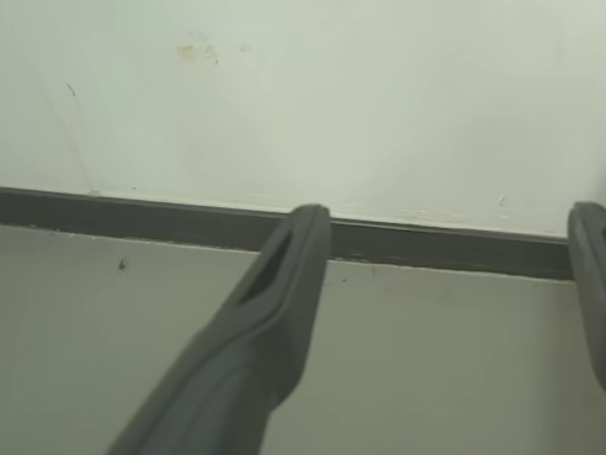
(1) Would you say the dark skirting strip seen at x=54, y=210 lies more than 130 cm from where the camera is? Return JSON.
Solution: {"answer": false}
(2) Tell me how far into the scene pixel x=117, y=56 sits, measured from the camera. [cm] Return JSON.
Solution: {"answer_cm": 50.3}
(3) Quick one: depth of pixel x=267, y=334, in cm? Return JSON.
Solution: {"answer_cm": 8.7}
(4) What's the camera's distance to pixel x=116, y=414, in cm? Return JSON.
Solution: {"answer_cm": 49.5}
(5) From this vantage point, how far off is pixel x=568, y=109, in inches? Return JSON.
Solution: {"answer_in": 14.8}
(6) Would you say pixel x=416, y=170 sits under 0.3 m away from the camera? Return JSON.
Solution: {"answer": false}
